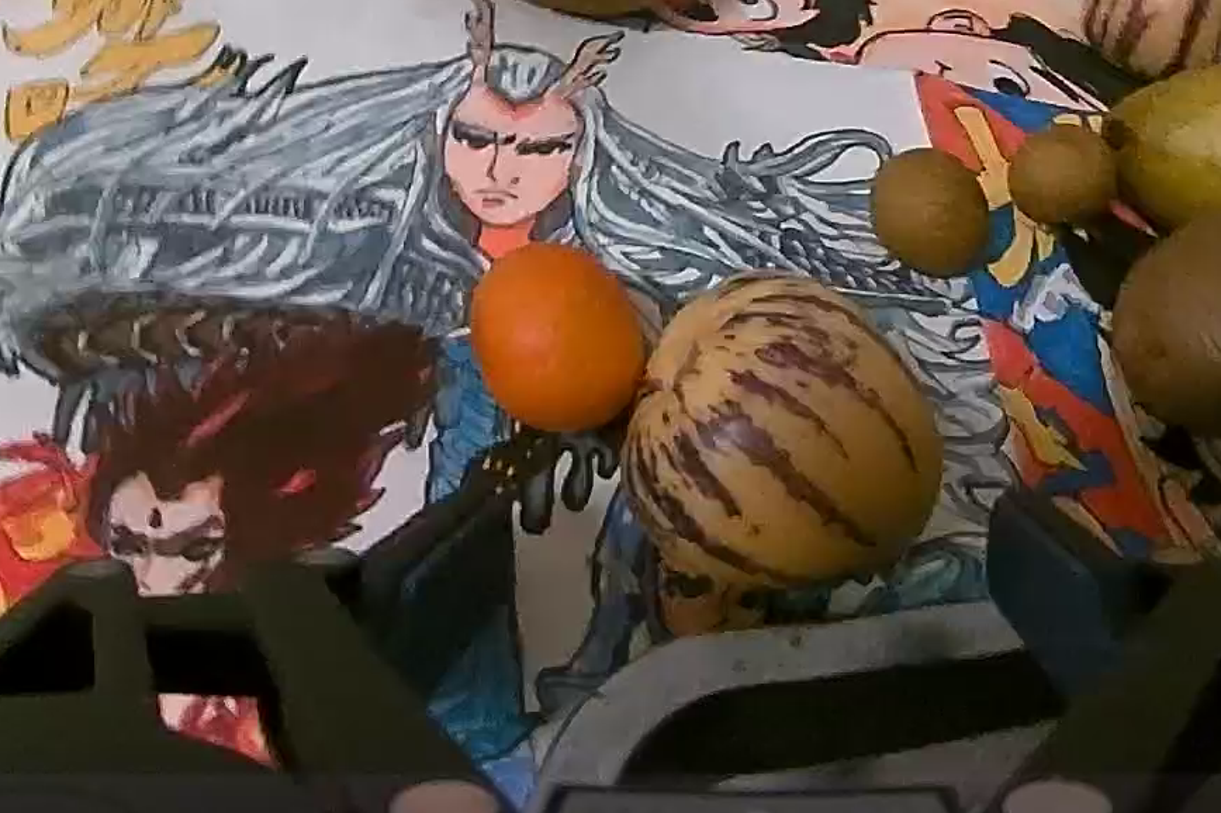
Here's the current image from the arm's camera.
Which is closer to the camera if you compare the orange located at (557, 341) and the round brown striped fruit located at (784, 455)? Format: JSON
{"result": "round brown striped fruit"}
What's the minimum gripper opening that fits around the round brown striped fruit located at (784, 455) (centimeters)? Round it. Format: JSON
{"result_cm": 5}
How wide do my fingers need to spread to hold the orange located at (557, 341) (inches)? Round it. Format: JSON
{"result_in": 1}
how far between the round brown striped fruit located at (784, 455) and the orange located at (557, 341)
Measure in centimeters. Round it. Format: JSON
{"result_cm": 5}
